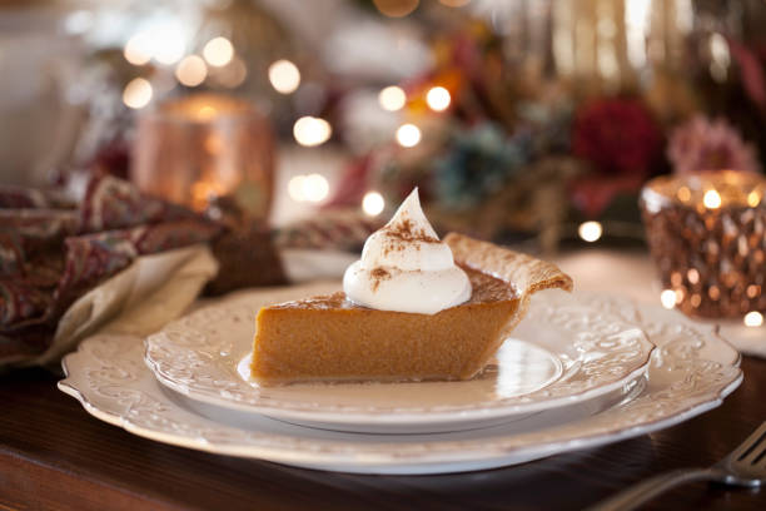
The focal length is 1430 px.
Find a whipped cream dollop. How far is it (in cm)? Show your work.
Position in the image: (407, 267)
Opposite edges: (349, 266), (467, 276)
Apparent span = √((467 - 349)² + (276 - 266)²) = 118 px
Real span ≈ 5.0 cm
Depth = focal length · real span / apparent span = 1430 · 5.0 / 118 = 60.6 cm
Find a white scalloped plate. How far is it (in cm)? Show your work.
Position in the image: (535, 437)
Opposite edges: (59, 387), (740, 382)
Apparent span = √((740 - 59)² + (387 - 382)²) = 681 px
Real span ≈ 25.7 cm
Depth = focal length · real span / apparent span = 1430 · 25.7 / 681 = 54.0 cm
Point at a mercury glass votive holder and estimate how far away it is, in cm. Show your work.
Position in the image: (205, 153)
Opposite edges: (135, 139), (273, 167)
Apparent span = √((273 - 135)² + (167 - 139)²) = 141 px
Real span ≈ 8.7 cm
Depth = focal length · real span / apparent span = 1430 · 8.7 / 141 = 88.2 cm
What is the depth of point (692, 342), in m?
0.62
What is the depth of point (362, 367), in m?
0.60
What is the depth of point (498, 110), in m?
1.05
